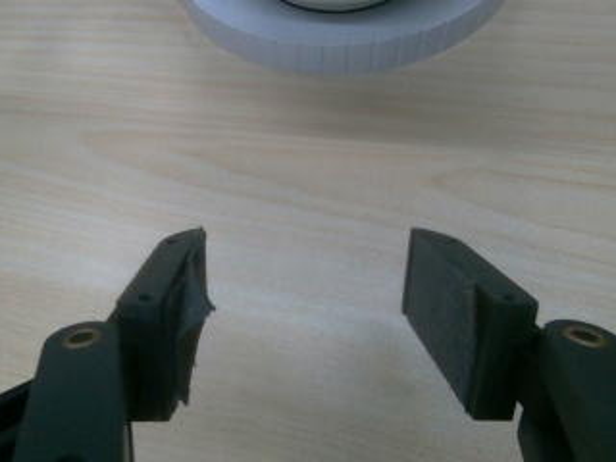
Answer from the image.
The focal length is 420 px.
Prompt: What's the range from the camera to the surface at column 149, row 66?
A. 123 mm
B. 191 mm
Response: B

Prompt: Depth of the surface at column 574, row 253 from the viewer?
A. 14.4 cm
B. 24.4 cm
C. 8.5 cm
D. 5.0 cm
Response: A

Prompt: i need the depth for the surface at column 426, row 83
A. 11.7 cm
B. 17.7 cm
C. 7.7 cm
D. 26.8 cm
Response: B

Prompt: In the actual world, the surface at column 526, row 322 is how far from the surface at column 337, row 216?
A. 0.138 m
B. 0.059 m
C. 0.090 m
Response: C

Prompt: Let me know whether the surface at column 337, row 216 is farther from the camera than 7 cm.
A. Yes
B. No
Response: A

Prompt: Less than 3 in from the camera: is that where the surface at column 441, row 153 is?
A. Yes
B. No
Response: B

